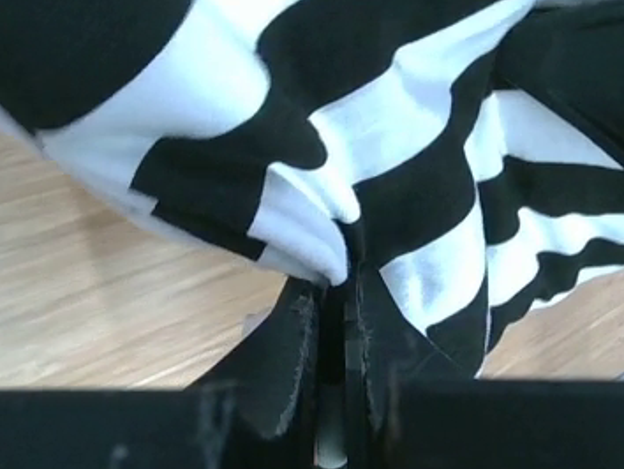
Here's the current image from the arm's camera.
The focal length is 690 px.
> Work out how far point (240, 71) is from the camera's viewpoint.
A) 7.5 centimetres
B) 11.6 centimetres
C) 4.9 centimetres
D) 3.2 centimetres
B) 11.6 centimetres
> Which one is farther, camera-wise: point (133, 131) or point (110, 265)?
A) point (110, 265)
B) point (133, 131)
A) point (110, 265)
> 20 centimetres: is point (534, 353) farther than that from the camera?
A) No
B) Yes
B) Yes
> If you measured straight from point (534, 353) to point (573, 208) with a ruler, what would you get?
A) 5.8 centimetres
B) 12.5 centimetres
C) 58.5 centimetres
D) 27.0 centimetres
D) 27.0 centimetres
